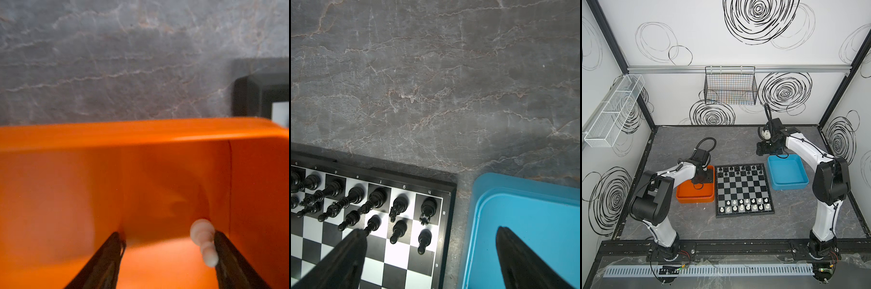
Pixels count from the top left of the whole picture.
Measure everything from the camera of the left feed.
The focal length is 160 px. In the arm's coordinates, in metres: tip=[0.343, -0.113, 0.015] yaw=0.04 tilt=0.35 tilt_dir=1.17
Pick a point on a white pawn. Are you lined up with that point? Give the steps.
White pawn: pixel (203, 241)
Going straight down, the gripper lands at: (165, 232)
Offset right in the picture: about 0.019 m
Offset up in the picture: about 0.003 m
Picture right, in the arm's axes = (cos(yaw), sin(yaw)) = (cos(0.04), sin(0.04)) = (0.999, 0.040)
Picture up, in the arm's axes = (-sin(yaw), cos(yaw)) = (-0.040, 0.999)
Move = offset right * picture right + offset up * picture up = 0.019 * (0.999, 0.040) + 0.003 * (-0.040, 0.999) = (0.019, 0.004) m
Goal = tip + move = (0.343, -0.113) + (0.019, 0.004) = (0.362, -0.109) m
Length of the move = sqrt(0.019^2 + 0.004^2) = 0.019 m
Lined up (within 0.02 m)? 0.019 < 0.02, so yes
